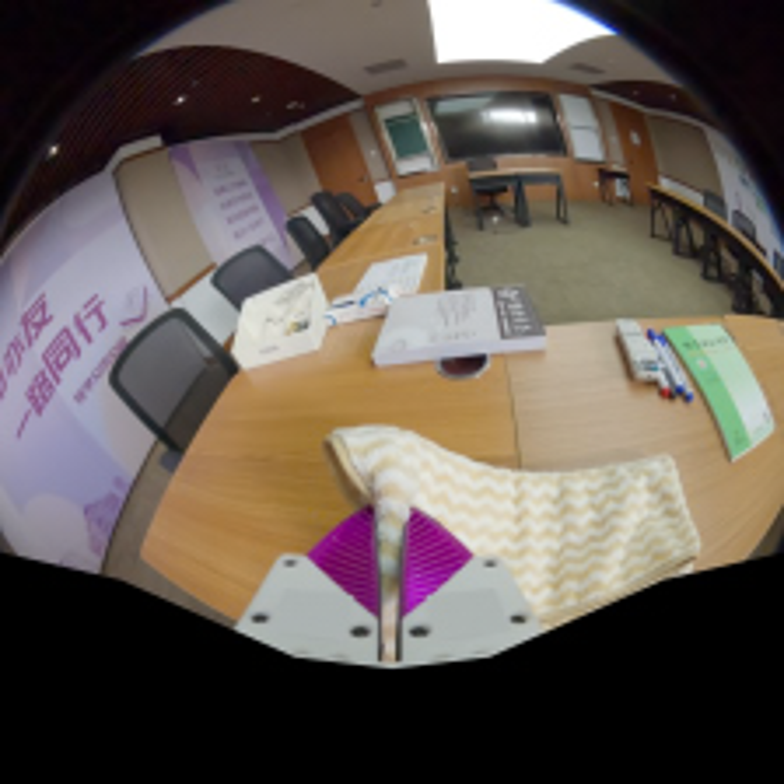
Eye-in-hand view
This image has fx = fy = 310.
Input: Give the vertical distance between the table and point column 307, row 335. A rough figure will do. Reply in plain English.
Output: Its height is 39 millimetres.
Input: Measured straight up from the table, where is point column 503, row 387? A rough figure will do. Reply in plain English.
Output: Its height is 0 millimetres.
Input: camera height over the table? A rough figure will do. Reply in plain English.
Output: The camera is at 302 millimetres.
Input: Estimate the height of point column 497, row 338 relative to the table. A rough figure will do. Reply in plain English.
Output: Its height is 26 millimetres.
